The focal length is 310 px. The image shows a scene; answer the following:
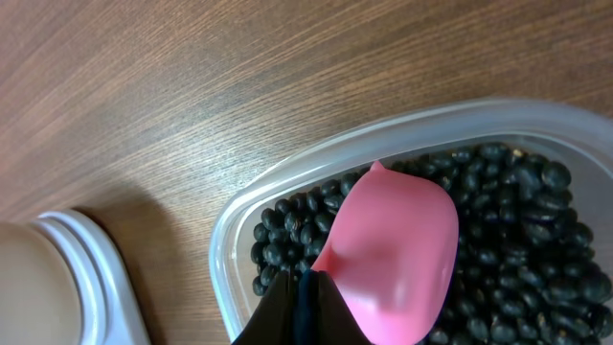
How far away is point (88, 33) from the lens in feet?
0.875

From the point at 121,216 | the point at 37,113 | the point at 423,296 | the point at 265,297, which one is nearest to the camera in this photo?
the point at 265,297

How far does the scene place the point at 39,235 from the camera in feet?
0.853

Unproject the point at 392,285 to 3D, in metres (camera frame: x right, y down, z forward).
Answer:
(0.033, 0.041, 0.114)

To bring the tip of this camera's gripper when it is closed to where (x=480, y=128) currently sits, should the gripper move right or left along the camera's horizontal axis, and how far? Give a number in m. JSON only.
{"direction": "right", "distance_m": 0.053}

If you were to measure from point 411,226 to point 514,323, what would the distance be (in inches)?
2.39

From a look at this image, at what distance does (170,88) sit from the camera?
236 mm

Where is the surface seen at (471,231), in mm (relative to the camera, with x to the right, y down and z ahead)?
(72, 25, 132)

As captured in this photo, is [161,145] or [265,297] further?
[161,145]

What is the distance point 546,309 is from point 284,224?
110mm

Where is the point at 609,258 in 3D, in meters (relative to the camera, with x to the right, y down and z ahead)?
(0.137, 0.039, 0.138)

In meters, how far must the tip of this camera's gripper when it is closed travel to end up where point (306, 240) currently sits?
0.045

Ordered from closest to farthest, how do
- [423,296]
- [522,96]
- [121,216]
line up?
1. [423,296]
2. [522,96]
3. [121,216]

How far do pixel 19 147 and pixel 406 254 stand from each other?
42.5cm

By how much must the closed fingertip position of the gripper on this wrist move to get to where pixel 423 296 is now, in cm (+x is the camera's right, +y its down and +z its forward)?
(4.5, 1.1, 2.0)

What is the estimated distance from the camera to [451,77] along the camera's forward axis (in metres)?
0.155

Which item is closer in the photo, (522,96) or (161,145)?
(522,96)

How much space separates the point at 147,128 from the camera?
252 millimetres

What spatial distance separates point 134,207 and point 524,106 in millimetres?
286

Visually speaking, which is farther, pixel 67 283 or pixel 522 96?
pixel 67 283

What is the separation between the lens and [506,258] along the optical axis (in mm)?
126

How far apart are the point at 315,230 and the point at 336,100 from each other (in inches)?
3.21

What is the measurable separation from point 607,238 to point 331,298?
144 mm

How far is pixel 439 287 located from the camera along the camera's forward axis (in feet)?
0.387

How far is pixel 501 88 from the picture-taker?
14.7 cm

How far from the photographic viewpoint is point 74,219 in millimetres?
282

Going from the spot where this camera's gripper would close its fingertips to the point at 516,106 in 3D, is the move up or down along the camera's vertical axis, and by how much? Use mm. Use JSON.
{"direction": "up", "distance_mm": 53}
